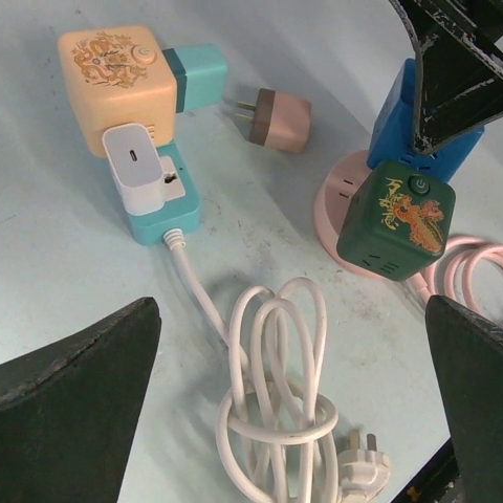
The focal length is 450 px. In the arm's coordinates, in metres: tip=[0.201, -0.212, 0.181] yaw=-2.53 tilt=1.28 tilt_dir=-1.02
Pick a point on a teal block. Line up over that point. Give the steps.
Teal block: at (196, 62)
Going straight down, the gripper lands at: (242, 368)
Offset right in the image ≈ -0.046 m
Offset up in the image ≈ 0.194 m
Image right, in the arm's axes = (cos(yaw), sin(yaw)) = (cos(-2.53), sin(-2.53)) = (-0.819, -0.574)
Image up, in the arm's axes = (-sin(yaw), cos(yaw)) = (0.574, -0.819)
Move = offset right × image right + offset up × image up = -0.046 × (-0.819, -0.574) + 0.194 × (0.574, -0.819) = (0.149, -0.132) m
New position = tip + move = (0.201, -0.212) + (0.149, -0.132) = (0.350, -0.344) m
Length of the move = √(0.149² + (-0.132)²) = 0.199 m
Lined up before the move (within 0.02 m)? 0.199 ≥ 0.02, so no
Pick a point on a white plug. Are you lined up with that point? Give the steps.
White plug: at (137, 170)
Going straight down, the gripper lands at: (242, 368)
Offset right in the image ≈ -0.072 m
Offset up in the image ≈ 0.104 m
Image right, in the arm's axes = (cos(yaw), sin(yaw)) = (cos(-2.53), sin(-2.53)) = (-0.819, -0.574)
Image up, in the arm's axes = (-sin(yaw), cos(yaw)) = (0.574, -0.819)
Move = offset right × image right + offset up × image up = -0.072 × (-0.819, -0.574) + 0.104 × (0.574, -0.819) = (0.119, -0.044) m
New position = tip + move = (0.201, -0.212) + (0.119, -0.044) = (0.320, -0.256) m
Length of the move = √(0.119² + (-0.044)²) = 0.127 m
Lined up (within 0.02 m)? 0.127 ≥ 0.02, so no
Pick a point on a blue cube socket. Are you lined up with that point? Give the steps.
Blue cube socket: at (393, 126)
Going straight down, the gripper lands at: (242, 368)
Offset right in the image ≈ 0.085 m
Offset up in the image ≈ 0.149 m
Image right, in the arm's axes = (cos(yaw), sin(yaw)) = (cos(-2.53), sin(-2.53)) = (-0.819, -0.574)
Image up, in the arm's axes = (-sin(yaw), cos(yaw)) = (0.574, -0.819)
Move = offset right × image right + offset up × image up = 0.085 × (-0.819, -0.574) + 0.149 × (0.574, -0.819) = (0.016, -0.171) m
New position = tip + move = (0.201, -0.212) + (0.016, -0.171) = (0.217, -0.383) m
Length of the move = √(0.016² + (-0.171)²) = 0.172 m
Lined up (within 0.02 m)? 0.172 ≥ 0.02, so no
